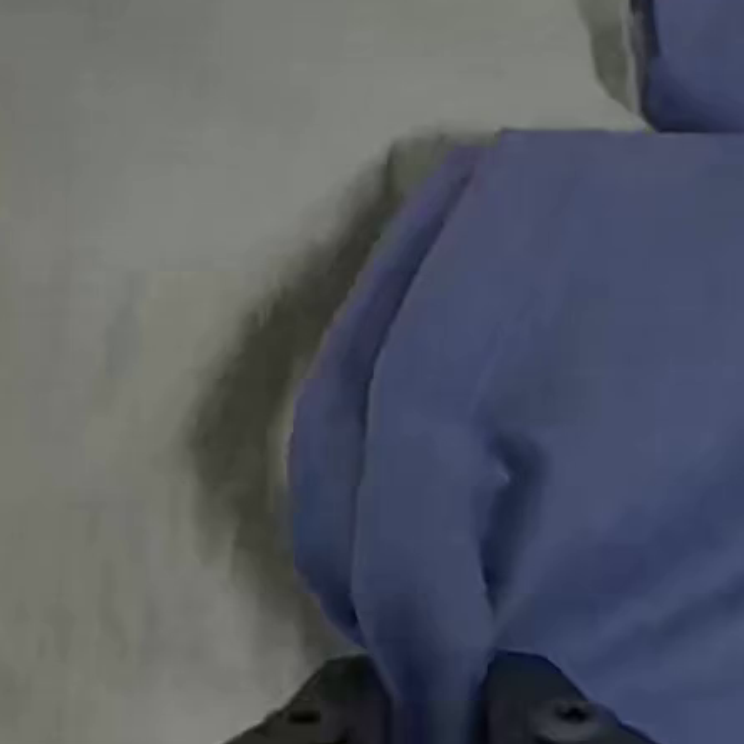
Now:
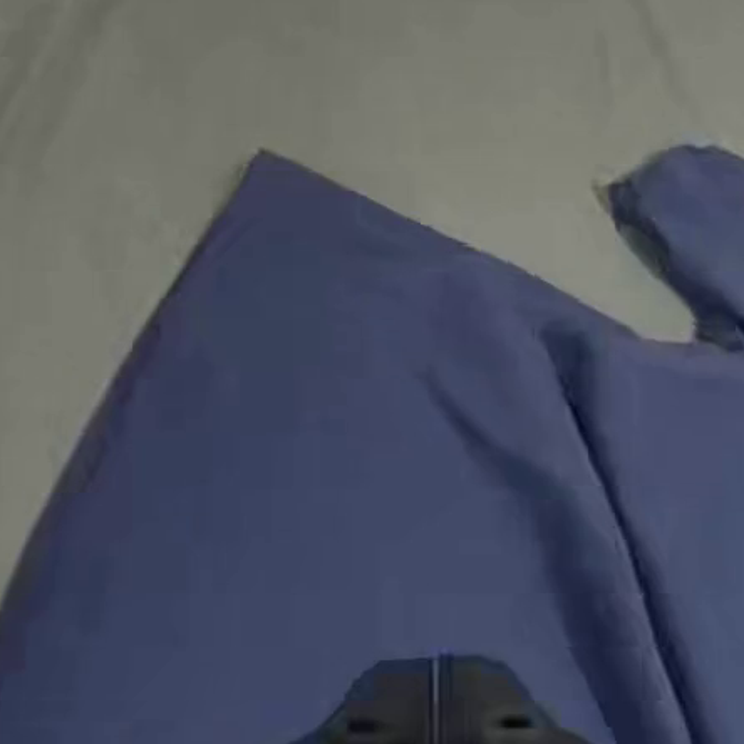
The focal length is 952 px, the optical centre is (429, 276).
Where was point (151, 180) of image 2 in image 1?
out of view
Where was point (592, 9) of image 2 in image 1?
out of view
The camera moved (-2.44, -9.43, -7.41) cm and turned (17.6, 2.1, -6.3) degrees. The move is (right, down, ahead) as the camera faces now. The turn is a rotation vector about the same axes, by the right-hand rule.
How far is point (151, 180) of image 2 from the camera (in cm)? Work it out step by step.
Same point in image 1: out of view, so can't triangulate
Depth by eye ≈ 37.2 cm
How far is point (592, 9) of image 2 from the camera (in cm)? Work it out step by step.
Same point in image 1: out of view, so can't triangulate
Depth by eye ≈ 59.9 cm
